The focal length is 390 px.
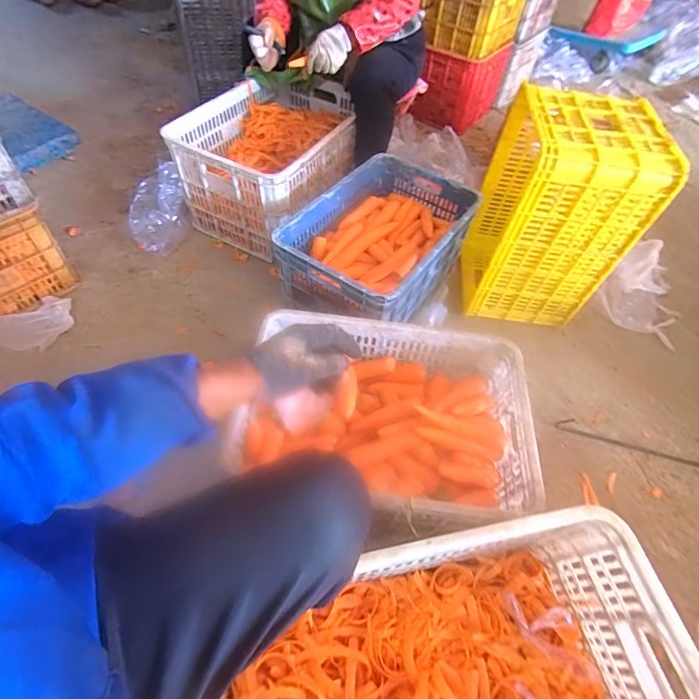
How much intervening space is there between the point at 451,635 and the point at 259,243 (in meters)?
1.138

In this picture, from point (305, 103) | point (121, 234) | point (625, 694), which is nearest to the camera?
point (625, 694)

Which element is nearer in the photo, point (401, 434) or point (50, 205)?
point (401, 434)

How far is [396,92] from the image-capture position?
4.320ft

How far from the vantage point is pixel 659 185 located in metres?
0.825

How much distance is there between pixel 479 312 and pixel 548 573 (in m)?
0.689

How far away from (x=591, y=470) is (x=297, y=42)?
161.6cm

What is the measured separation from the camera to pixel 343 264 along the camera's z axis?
3.511 ft

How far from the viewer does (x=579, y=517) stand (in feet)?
1.878

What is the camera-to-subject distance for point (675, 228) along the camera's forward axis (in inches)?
53.06

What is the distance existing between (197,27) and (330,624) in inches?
81.42

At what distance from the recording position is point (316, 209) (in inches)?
42.31

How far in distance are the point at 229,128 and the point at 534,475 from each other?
1385 millimetres

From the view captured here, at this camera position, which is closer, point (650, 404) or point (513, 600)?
point (513, 600)

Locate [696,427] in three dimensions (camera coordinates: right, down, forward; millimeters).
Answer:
(947, 213, 1066)

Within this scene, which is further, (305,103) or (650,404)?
(305,103)

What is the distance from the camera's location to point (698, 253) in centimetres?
130.7

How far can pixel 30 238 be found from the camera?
1023 millimetres

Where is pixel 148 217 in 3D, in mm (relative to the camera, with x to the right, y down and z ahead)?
(-635, -417, 1235)

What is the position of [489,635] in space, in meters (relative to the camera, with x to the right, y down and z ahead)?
(0.237, 0.485, 0.661)

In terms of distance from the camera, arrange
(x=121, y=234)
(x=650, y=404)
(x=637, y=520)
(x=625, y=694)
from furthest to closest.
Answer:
(x=121, y=234) → (x=650, y=404) → (x=637, y=520) → (x=625, y=694)

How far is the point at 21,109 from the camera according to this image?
4.973 ft

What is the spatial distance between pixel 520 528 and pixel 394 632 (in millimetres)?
274
